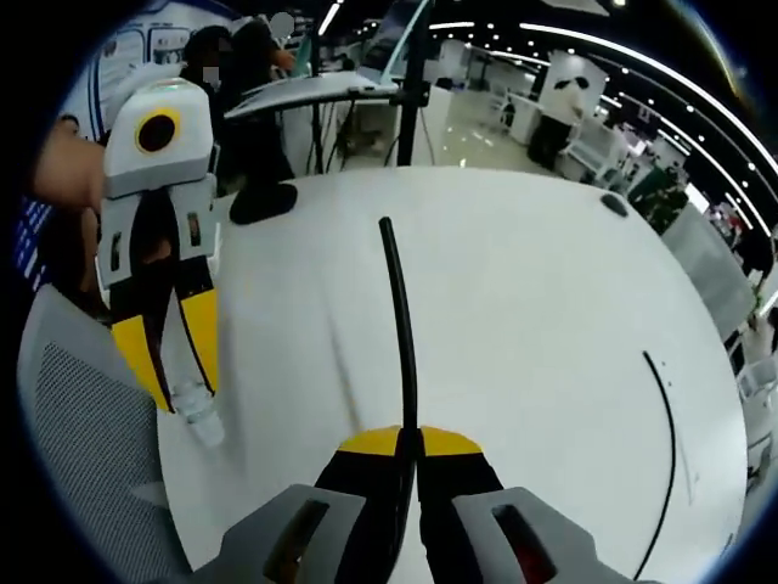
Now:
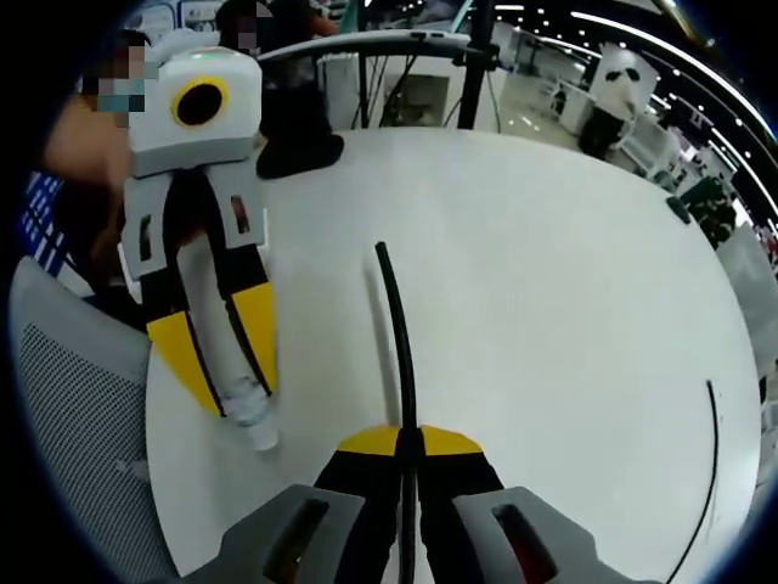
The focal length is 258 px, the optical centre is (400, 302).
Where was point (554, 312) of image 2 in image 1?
[465, 309]
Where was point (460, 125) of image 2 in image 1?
[399, 162]
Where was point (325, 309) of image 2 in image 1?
[292, 322]
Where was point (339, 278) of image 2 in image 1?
[301, 299]
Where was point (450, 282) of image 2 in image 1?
[380, 296]
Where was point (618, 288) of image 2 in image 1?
[530, 285]
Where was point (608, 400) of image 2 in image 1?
[521, 372]
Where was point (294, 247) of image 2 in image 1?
[267, 280]
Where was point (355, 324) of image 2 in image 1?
[314, 330]
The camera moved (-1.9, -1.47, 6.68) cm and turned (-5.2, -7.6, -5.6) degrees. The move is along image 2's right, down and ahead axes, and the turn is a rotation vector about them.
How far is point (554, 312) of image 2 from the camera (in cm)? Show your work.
Match in image 1: (465, 309)
Lens distortion: too large to triangulate
Depth by eye ≈ 16.3 cm
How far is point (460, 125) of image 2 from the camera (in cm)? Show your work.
Match in image 1: (399, 162)
Lens distortion: too large to triangulate
Depth by eye ≈ 41.5 cm
